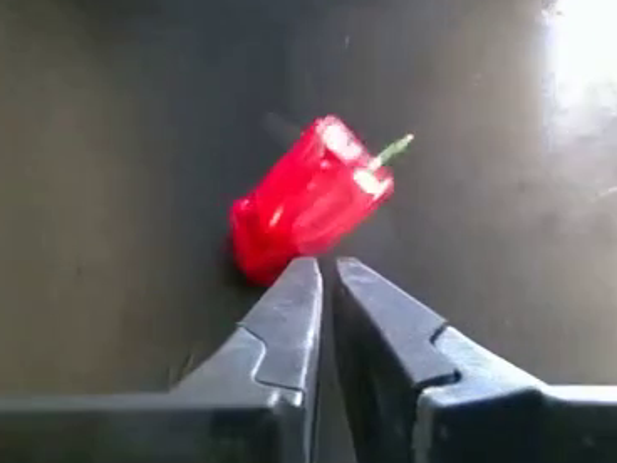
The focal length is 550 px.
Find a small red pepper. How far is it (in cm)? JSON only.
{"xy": [312, 200], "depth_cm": 10.9}
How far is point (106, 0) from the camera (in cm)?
14.8
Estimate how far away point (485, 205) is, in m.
0.147
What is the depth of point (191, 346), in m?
0.117
